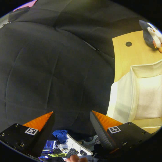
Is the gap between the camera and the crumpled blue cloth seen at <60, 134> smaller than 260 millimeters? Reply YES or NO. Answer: NO.
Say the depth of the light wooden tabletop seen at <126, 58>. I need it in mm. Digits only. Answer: 432
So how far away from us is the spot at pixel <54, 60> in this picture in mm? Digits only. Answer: 594
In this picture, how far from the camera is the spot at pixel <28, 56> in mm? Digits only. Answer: 472
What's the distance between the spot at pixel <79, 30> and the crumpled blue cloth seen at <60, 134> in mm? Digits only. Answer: 1321
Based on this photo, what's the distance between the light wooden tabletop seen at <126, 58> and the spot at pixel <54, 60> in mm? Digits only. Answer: 581
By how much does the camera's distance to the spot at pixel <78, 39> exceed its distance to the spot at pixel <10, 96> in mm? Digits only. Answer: 325
